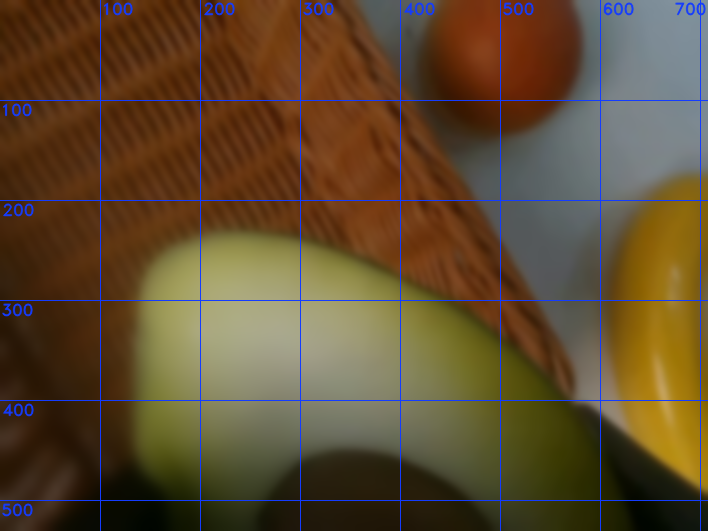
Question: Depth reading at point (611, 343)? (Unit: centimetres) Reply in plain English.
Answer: Judging by eye, point (611, 343) is 29.7 centimetres from the camera.

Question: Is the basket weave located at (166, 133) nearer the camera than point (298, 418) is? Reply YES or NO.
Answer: NO

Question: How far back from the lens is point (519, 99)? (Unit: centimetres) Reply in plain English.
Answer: The camera is separated from point (519, 99) by 25.8 centimetres.

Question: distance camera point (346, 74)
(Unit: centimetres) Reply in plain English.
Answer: Seen from the camera, point (346, 74) lies at a depth of 21.9 centimetres.

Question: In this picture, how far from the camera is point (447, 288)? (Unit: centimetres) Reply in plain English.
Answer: Looking through the camera, point (447, 288) is about 22.9 centimetres away.

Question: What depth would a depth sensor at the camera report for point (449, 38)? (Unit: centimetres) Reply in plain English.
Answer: The camera is separated from point (449, 38) by 25.6 centimetres.

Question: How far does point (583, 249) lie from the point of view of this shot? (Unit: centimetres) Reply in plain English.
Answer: Relative to the camera, point (583, 249) sits at a depth of 29.9 centimetres.

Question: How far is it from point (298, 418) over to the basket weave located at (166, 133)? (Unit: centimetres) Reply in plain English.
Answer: Going straight from point (298, 418) to the basket weave located at (166, 133) covers 20.2 centimetres.

